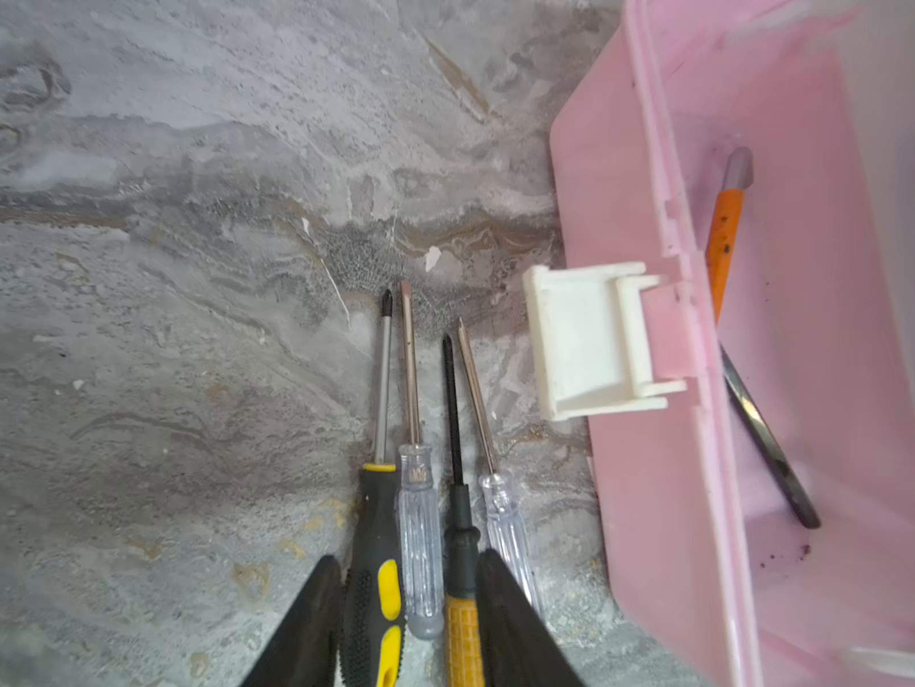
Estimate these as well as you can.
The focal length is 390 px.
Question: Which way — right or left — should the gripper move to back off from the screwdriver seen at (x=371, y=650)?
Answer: right

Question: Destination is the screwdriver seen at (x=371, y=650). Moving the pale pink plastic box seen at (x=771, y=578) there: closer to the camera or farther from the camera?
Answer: closer

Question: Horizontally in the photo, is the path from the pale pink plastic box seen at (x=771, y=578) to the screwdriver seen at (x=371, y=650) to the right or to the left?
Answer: left

